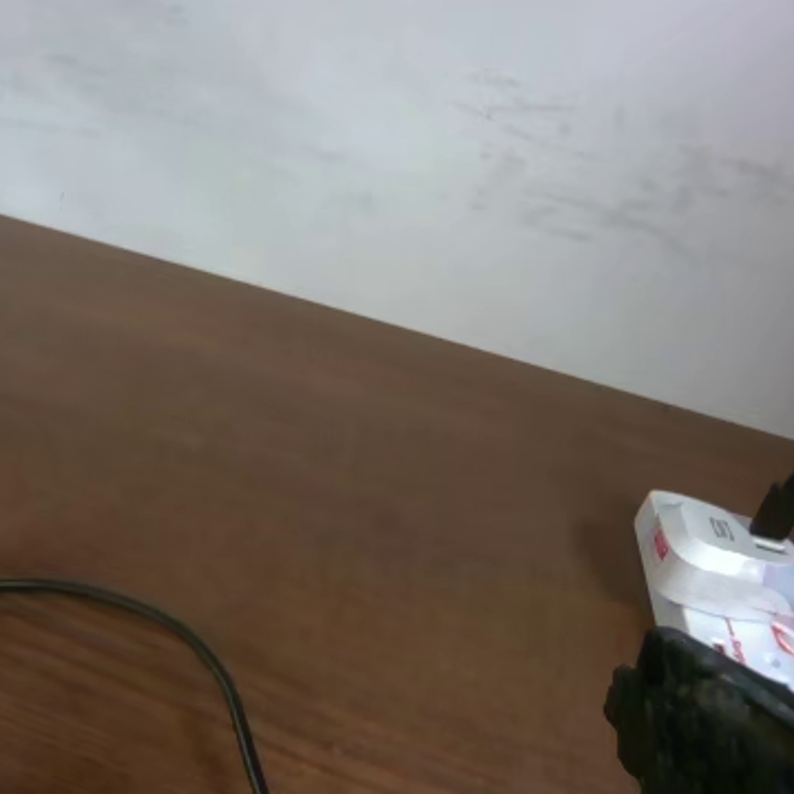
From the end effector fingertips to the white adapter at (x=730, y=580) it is 0.313m.
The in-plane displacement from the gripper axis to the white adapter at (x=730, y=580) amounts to 0.200m right and 0.144m down.
